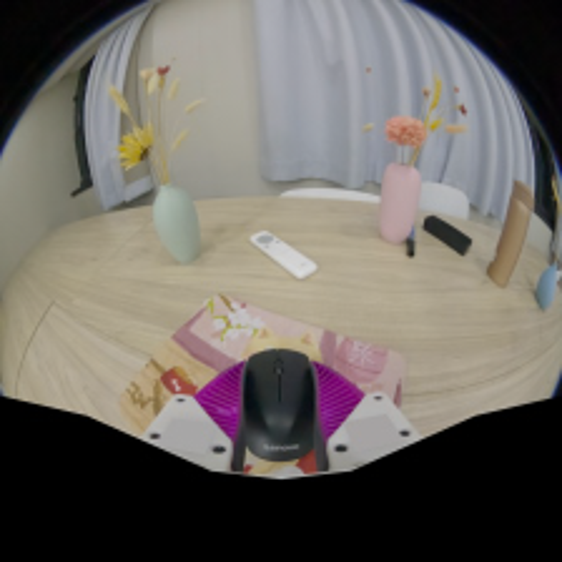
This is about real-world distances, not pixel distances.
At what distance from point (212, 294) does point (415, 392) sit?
0.914 ft

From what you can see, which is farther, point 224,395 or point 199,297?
point 199,297

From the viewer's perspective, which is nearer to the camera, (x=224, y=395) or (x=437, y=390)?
(x=224, y=395)

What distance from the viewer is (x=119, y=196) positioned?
856 mm

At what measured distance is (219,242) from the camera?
40.4cm

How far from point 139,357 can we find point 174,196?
22.6 centimetres

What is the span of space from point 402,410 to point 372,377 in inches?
1.93

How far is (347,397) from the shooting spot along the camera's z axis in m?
0.10

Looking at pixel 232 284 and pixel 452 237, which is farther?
pixel 452 237

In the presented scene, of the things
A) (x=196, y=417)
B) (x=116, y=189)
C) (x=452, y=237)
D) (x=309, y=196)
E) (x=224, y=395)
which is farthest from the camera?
(x=116, y=189)

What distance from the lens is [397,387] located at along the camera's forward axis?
0.17 meters

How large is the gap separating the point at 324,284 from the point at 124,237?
0.54 meters

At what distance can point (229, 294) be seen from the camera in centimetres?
29.3

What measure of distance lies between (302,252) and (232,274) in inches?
4.76

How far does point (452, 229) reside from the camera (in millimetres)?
355

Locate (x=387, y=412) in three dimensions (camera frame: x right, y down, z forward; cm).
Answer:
(4.9, 6.1, 7.8)

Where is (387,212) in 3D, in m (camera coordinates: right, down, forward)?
(0.184, -0.119, 0.337)

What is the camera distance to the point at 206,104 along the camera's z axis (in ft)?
2.31

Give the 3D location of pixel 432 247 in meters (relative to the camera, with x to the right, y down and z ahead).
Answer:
(0.305, -0.067, 0.361)

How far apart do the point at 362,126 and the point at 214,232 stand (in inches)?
26.35

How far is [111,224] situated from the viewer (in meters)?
0.59

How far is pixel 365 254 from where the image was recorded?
1.139 ft

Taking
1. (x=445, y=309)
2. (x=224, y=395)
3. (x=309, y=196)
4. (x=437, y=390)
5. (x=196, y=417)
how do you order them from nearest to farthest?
(x=196, y=417)
(x=224, y=395)
(x=437, y=390)
(x=445, y=309)
(x=309, y=196)
